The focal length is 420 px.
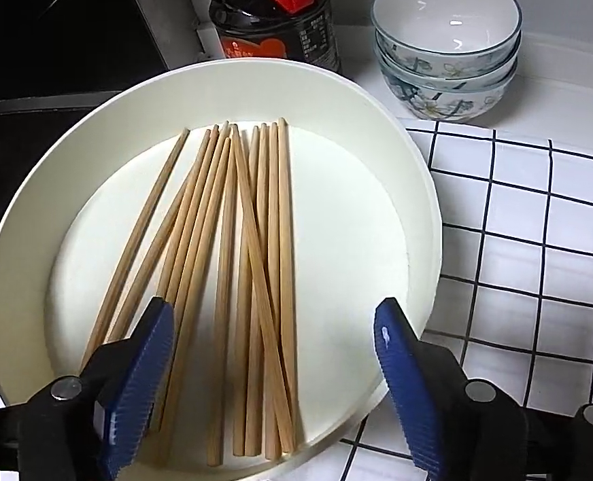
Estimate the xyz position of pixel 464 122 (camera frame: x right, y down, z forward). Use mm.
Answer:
(139, -95, 316)

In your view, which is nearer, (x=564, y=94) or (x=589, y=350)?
(x=589, y=350)

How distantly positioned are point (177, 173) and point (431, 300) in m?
0.22

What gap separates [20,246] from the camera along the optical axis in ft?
0.87

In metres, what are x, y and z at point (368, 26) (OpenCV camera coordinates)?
(0.073, -0.207, 0.366)

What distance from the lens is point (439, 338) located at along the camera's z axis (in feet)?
0.81

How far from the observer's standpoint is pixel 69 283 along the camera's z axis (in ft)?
0.93

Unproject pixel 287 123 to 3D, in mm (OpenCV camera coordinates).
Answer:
(-7, -91, 319)

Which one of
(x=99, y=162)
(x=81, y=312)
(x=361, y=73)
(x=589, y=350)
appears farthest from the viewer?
(x=361, y=73)

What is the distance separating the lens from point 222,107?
1.055 feet

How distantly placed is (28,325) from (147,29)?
0.28 metres

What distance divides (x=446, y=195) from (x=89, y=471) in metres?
0.28

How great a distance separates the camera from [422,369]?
88 mm

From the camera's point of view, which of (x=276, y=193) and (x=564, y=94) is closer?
(x=276, y=193)

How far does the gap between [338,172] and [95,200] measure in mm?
199

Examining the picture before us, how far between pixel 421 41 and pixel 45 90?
18.08 inches

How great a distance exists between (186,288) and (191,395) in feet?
0.23

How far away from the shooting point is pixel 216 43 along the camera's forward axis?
1.389 ft

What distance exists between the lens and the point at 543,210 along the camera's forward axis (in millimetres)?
266

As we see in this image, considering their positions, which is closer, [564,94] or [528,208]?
[528,208]

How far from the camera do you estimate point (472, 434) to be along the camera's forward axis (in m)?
0.07

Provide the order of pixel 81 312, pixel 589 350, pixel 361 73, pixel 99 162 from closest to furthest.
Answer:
pixel 589 350
pixel 81 312
pixel 99 162
pixel 361 73

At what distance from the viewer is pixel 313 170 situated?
0.30m
